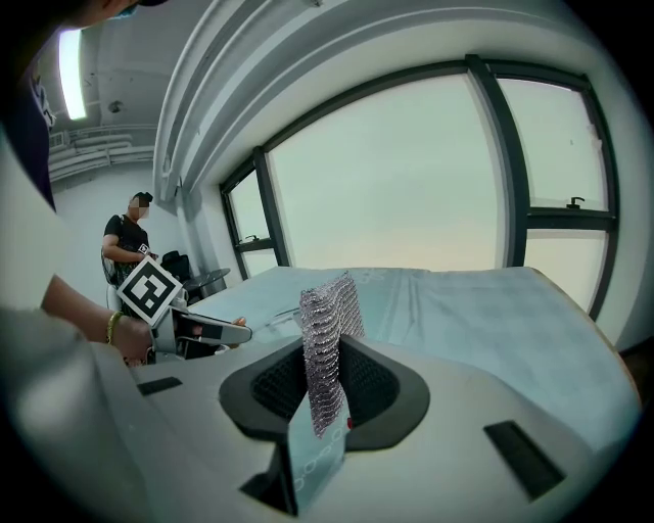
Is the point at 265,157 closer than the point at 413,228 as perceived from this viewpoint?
No

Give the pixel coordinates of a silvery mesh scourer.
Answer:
(328, 317)

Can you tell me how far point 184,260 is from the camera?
1.966 m

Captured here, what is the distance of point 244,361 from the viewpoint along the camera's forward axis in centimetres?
6.2

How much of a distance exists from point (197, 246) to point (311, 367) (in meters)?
2.834

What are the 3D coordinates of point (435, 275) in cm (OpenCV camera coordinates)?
(38.7, 5.8, 47.0)

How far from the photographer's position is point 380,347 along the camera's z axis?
0.251 feet

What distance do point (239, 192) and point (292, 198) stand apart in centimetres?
86.8

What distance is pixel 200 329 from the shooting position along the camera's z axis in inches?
6.39

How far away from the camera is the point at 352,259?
1.083 meters

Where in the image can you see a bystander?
(127, 242)

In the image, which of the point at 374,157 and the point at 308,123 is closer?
the point at 374,157

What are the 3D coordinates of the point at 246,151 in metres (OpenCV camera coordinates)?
(-0.729, -1.002, 1.185)

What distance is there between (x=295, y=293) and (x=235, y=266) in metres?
1.762

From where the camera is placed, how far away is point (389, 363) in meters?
0.061

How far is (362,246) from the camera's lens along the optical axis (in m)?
1.008

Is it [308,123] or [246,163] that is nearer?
[308,123]

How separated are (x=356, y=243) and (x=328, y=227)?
0.241 m

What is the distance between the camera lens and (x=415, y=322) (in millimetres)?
293
